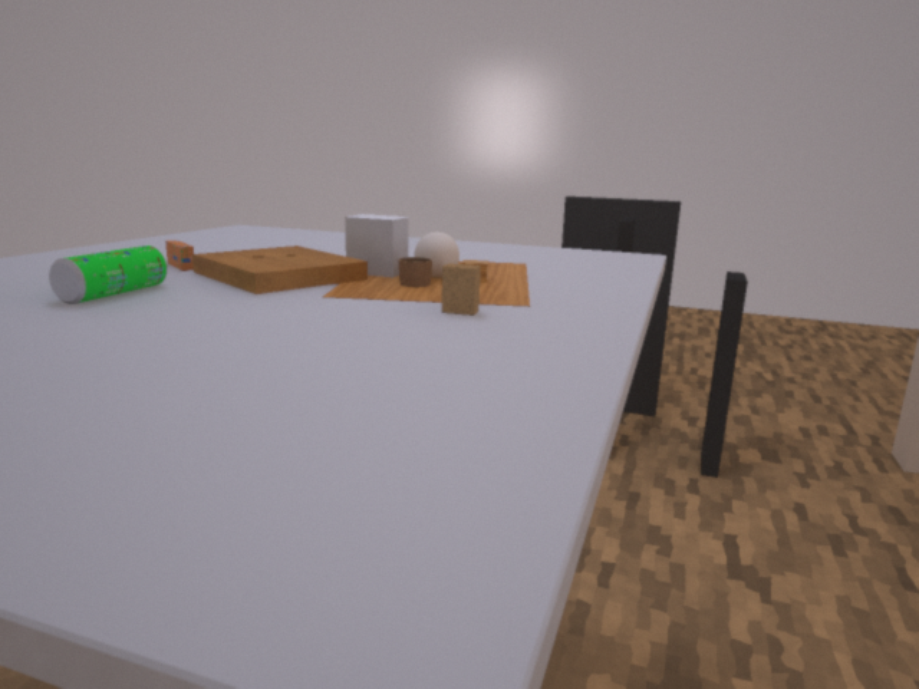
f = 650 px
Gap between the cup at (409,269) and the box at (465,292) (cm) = 12
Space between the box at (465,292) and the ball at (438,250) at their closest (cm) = 17
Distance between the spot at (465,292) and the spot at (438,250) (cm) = 20
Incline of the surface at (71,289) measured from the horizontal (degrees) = 89
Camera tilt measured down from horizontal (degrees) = 16
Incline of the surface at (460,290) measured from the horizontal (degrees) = 90
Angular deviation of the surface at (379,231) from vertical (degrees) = 0
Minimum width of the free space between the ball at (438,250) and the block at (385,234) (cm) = 2
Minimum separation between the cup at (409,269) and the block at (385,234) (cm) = 4
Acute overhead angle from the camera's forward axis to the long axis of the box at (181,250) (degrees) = 38
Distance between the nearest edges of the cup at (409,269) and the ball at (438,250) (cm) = 1
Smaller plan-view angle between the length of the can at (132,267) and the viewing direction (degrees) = 19
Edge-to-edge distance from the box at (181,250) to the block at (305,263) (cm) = 2
